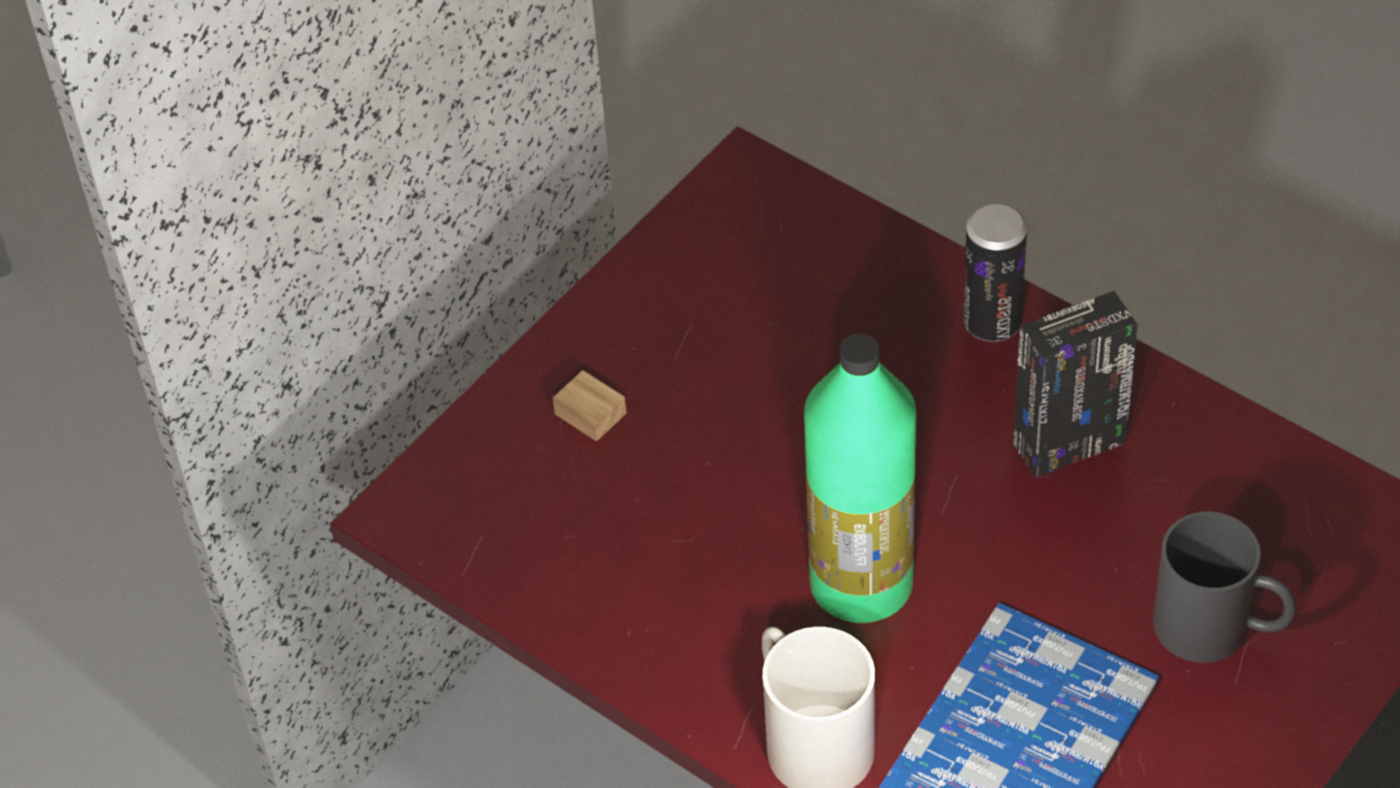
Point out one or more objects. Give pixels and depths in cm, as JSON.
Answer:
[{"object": "bottle", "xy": [860, 486], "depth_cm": 239.5}, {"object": "block", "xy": [589, 405], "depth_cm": 267.5}]

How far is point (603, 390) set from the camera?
2.68 m

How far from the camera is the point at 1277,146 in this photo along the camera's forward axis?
3869 mm

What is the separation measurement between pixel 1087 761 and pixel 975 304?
458 millimetres

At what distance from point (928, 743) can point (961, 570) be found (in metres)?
0.18

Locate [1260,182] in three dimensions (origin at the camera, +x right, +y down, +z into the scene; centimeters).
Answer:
(71.0, -26.8, 383.2)

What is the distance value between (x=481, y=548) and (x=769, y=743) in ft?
1.10

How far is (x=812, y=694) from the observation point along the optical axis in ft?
8.13

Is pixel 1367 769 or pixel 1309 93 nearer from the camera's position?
pixel 1367 769

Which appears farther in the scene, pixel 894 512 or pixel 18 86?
pixel 18 86

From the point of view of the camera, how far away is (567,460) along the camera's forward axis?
2.67m

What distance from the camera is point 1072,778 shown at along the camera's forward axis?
2432mm

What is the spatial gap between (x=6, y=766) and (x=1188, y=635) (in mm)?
1495

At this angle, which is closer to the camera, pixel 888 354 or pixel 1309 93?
pixel 888 354

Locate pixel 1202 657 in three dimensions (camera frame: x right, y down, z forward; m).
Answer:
(0.415, 0.218, 2.499)

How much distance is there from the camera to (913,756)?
2451 millimetres

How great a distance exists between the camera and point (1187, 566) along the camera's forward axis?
2526mm

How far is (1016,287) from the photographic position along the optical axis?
267.5cm
